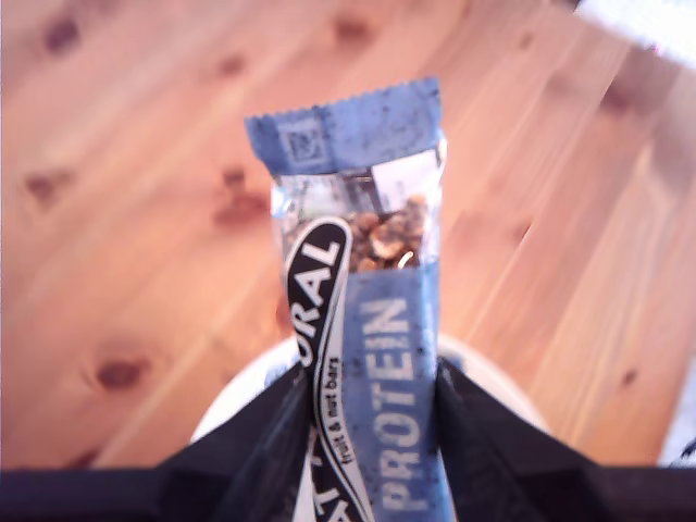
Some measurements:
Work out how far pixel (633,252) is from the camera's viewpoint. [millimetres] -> approx. 355 millimetres
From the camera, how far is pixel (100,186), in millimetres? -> approx. 343 millimetres
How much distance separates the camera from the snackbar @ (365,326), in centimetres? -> approx. 11.5 centimetres
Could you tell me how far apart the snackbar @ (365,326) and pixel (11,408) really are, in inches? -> approx. 10.4 inches
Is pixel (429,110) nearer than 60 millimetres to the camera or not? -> no
